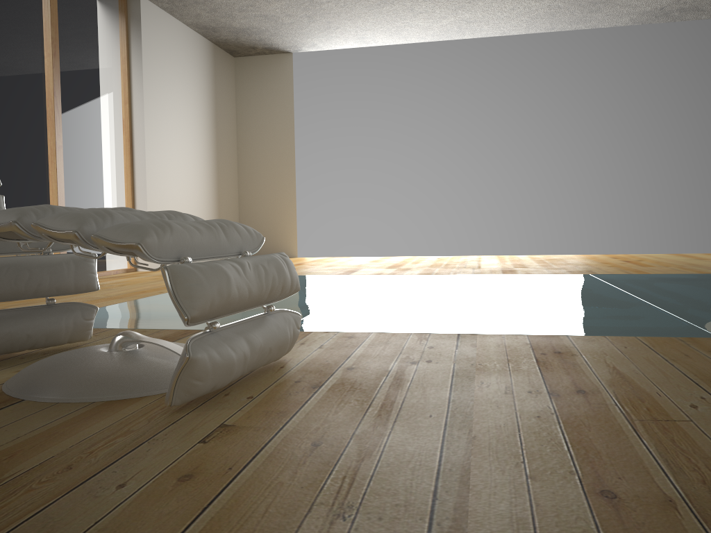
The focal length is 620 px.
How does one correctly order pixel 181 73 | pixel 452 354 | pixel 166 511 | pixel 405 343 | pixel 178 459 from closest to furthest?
1. pixel 166 511
2. pixel 178 459
3. pixel 452 354
4. pixel 405 343
5. pixel 181 73

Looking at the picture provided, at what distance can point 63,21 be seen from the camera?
466 cm

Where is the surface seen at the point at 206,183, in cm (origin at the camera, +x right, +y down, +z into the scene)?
(-162, -70, 669)

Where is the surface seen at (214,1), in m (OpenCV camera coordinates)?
(-1.29, -2.26, 5.62)

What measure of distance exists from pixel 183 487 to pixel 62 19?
472cm

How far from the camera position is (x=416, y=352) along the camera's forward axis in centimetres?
178

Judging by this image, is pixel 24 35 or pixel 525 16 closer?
pixel 24 35

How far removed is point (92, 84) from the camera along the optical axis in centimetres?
500

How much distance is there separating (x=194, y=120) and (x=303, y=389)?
18.1ft

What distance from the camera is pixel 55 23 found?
4541 millimetres

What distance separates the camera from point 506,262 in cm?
570

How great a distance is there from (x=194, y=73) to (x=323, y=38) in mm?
1474

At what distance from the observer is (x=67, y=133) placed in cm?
468

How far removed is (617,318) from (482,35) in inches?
206

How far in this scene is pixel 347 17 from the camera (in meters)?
6.12

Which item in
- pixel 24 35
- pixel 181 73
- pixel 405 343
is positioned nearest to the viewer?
pixel 405 343

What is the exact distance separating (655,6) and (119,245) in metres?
6.31

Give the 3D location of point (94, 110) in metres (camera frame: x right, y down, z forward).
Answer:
(-2.13, -1.12, 5.01)

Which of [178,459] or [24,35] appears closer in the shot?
[178,459]

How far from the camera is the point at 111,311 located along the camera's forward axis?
9.23 ft

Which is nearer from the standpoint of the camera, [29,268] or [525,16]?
[29,268]

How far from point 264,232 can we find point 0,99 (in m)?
3.76

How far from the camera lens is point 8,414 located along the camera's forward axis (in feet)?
4.13
